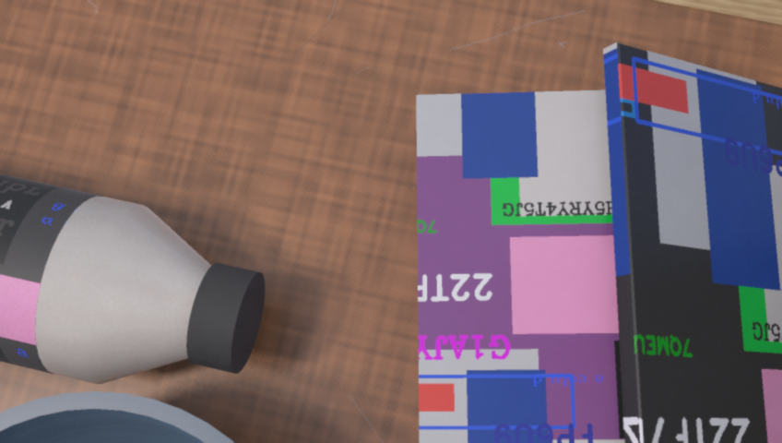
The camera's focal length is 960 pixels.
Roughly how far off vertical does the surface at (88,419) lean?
around 15 deg
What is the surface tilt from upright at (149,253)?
around 47 deg
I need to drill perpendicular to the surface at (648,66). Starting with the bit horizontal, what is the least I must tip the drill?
around 56 deg
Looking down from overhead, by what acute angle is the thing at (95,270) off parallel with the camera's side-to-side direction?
around 13 deg
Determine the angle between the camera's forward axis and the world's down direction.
around 14 deg
